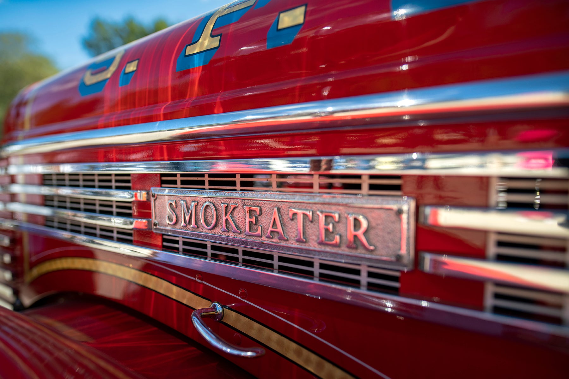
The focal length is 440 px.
Say how far the metal nameplate seen at (292, 222) is from the chrome door handle seen at (216, 340).
13.2 cm

